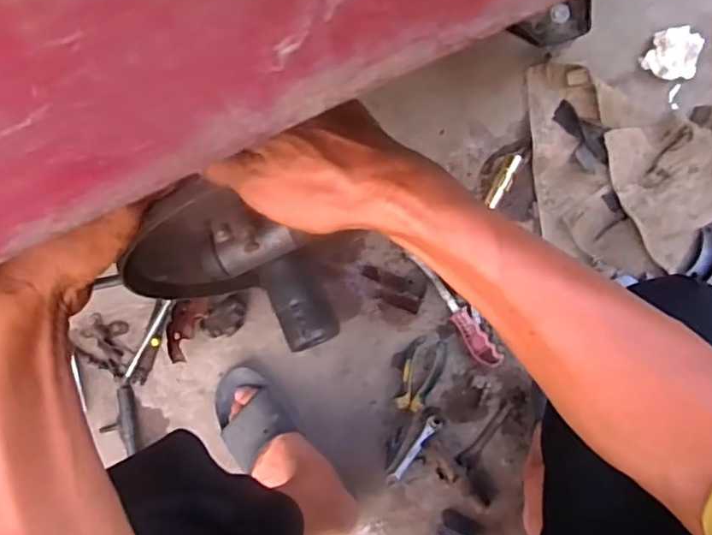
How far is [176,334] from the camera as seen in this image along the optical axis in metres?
0.863

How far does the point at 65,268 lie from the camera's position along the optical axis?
1.074 ft

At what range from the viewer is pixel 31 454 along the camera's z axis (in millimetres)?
313

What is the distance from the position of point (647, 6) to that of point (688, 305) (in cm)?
64.6

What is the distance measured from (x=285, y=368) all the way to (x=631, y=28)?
706mm

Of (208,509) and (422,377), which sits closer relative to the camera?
(208,509)

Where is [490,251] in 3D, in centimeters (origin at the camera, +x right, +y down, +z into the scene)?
(7.1, -0.7, 31.7)

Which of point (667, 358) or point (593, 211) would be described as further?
point (593, 211)

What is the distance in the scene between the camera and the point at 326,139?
1.104ft

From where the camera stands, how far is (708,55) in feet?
2.941

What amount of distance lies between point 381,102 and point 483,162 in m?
0.172

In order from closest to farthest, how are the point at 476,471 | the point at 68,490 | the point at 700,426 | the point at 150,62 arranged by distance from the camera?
1. the point at 150,62
2. the point at 700,426
3. the point at 68,490
4. the point at 476,471

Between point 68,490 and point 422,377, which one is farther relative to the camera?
point 422,377

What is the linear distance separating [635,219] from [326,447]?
1.794 feet

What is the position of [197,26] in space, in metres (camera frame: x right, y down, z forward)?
(-0.016, -0.024, 0.064)

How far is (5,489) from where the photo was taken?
0.304m

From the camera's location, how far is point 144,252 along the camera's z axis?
48.7 cm

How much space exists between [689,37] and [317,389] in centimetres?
74.5

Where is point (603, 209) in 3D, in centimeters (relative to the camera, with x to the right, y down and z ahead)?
(35.4, -7.9, 86.0)

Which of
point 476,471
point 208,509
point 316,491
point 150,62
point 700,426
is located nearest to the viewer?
point 150,62

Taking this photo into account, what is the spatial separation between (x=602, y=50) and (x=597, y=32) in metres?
0.025

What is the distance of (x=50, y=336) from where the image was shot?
1.097ft

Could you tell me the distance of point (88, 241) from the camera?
33.1cm
